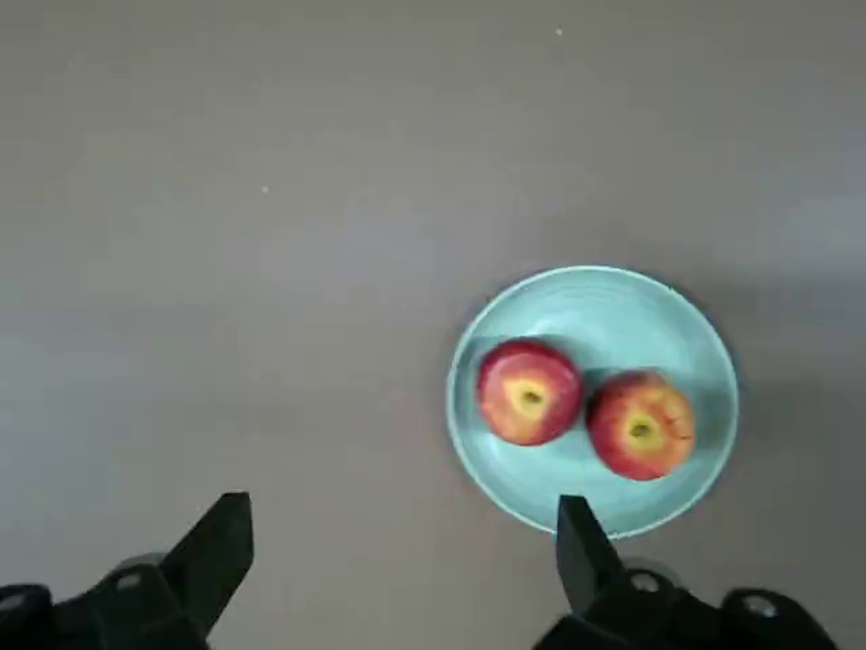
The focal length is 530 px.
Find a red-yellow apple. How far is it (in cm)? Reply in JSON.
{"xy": [639, 416], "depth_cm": 32.5}
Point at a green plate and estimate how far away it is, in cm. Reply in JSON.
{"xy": [614, 318], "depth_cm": 37.6}
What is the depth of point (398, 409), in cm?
43.6
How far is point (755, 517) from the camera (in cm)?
38.0
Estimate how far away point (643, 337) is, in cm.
37.3
